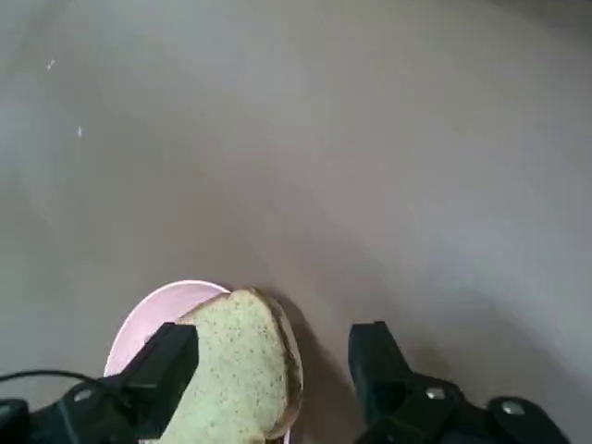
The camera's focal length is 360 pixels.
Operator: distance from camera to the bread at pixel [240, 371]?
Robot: 24.2 cm.
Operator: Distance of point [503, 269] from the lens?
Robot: 23.4 cm.
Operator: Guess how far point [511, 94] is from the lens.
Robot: 25.5 cm.
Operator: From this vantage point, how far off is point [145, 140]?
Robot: 42.5 cm.
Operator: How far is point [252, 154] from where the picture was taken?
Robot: 34.8 cm.
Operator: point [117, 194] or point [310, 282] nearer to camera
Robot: Point [310, 282].
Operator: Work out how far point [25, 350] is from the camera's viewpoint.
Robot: 44.1 cm.
